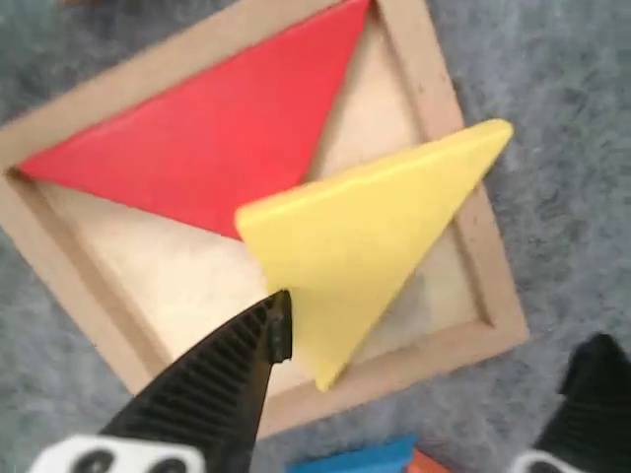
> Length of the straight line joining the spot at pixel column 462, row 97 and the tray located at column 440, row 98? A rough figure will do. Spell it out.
ten millimetres
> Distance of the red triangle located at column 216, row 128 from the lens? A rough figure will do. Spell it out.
one hundred fifteen millimetres
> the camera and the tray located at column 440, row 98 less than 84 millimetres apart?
nope
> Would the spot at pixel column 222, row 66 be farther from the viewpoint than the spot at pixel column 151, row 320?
nope
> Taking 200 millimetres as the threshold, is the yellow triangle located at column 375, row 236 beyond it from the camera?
nope
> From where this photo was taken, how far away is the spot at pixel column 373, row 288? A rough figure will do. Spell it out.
one hundred twenty-nine millimetres
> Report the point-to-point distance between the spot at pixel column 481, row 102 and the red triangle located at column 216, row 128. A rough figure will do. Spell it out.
seventy-one millimetres
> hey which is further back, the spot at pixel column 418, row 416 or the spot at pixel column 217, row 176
the spot at pixel column 418, row 416
